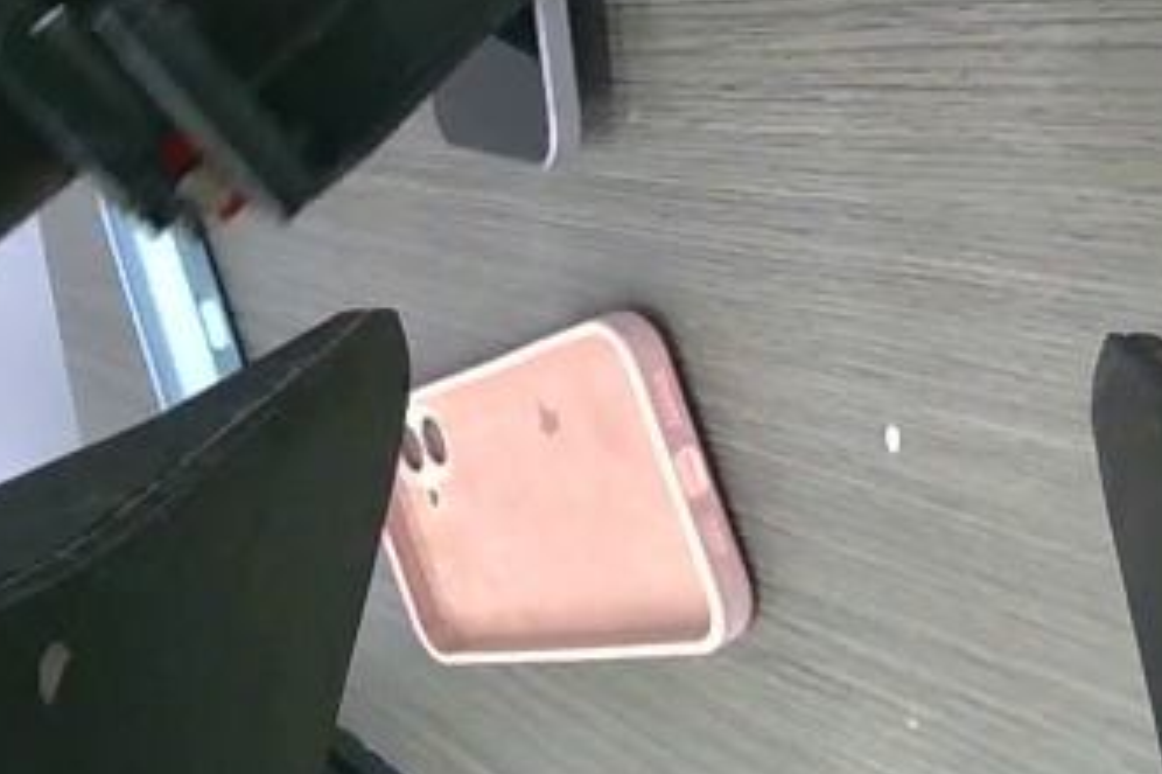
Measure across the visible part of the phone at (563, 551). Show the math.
Actual size ~ 8.4 cm
Endpoints: (495, 363), (601, 656)
Size in the image = sqrt((601 - 495)**2 + (656 - 363)**2) = 312 px
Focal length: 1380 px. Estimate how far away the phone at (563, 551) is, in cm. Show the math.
Depth = focal length * actual size / size in the image = 1380 * 8.4 / 312 = 37.2 cm
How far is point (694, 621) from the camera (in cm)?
33.1
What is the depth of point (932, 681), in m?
0.28
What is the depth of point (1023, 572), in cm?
25.6
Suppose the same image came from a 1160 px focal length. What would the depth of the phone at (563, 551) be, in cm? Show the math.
Depth = focal length * actual size / size in the image = 1160 * 8.4 / 312 = 31.2 cm
